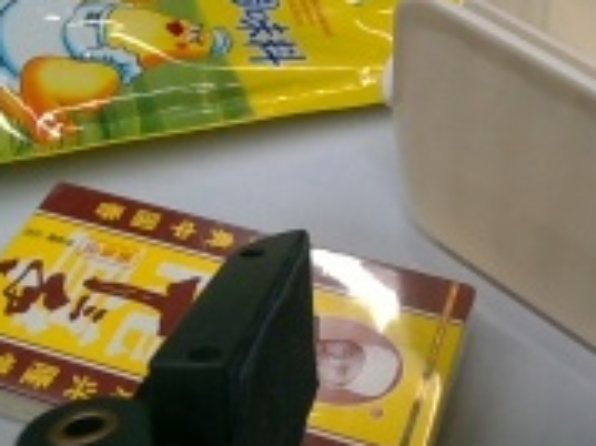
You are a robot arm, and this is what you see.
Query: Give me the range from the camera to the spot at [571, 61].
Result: approx. 22.5 centimeters
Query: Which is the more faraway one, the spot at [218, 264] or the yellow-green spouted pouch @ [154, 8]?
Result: the yellow-green spouted pouch @ [154, 8]
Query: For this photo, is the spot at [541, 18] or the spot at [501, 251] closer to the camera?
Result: the spot at [501, 251]
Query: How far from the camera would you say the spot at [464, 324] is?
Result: approx. 17.3 centimeters
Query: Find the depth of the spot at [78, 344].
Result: approx. 18.3 centimeters
